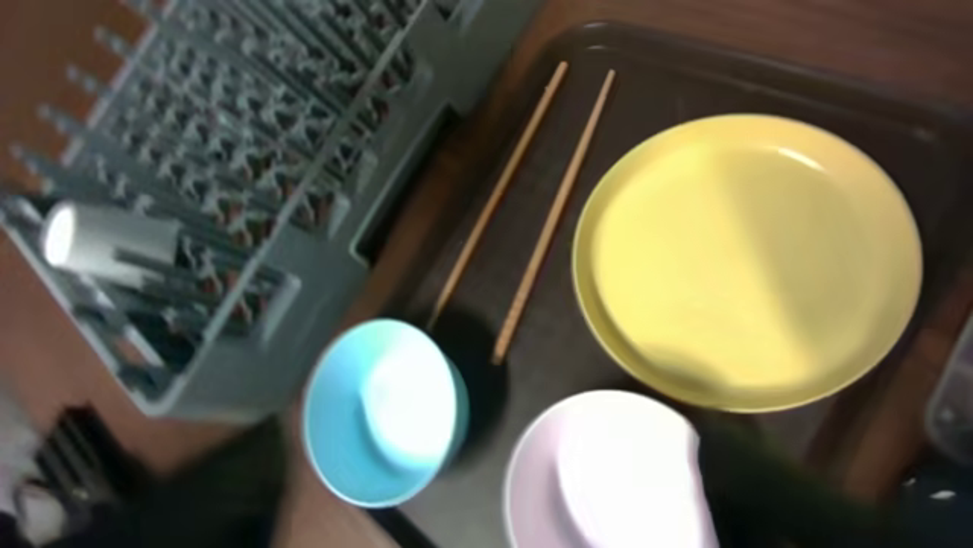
The direction from the light-blue bowl @ (386,401) to the black tray @ (684,81) in the image: down or up?
Answer:
Up.
I'm trying to figure out the layout here. Is the light-blue bowl @ (386,401) on the left or the right of the black tray @ (684,81) in the photo?
Answer:
Left.
Does the width of the light-blue bowl @ (386,401) exceed 26 cm?
Answer:
No.
